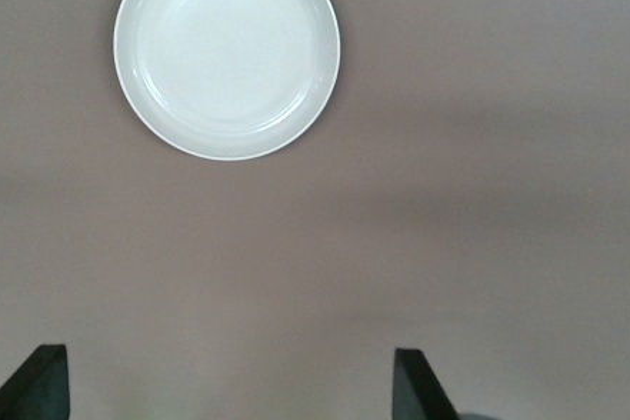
Q: does the gripper's pointing line pass within 2 in of the beige plate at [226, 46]
Reply YES or NO.
A: NO
Q: Does the TCP fall short of the beige plate after 30 in along its heading? Reply YES or NO.
A: NO
